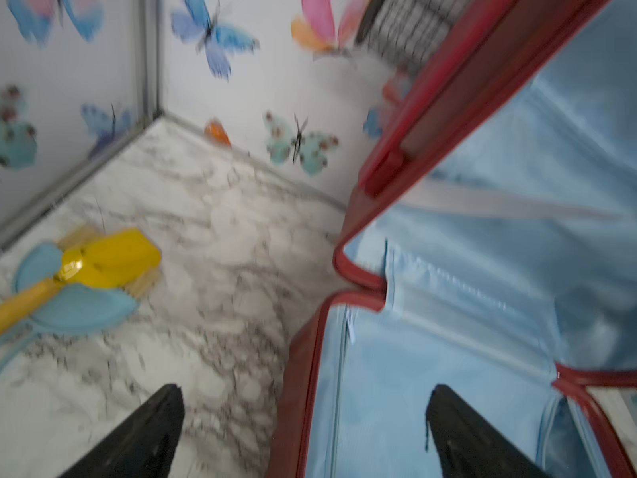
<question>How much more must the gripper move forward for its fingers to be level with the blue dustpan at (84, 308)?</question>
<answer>approx. 15.7 centimeters</answer>
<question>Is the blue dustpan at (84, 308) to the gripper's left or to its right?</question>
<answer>left</answer>
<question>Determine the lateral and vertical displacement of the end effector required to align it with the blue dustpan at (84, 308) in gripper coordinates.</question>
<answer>left by 22.5 centimeters, then down by 9.4 centimeters</answer>
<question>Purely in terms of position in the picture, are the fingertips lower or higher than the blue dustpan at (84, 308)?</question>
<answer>lower</answer>
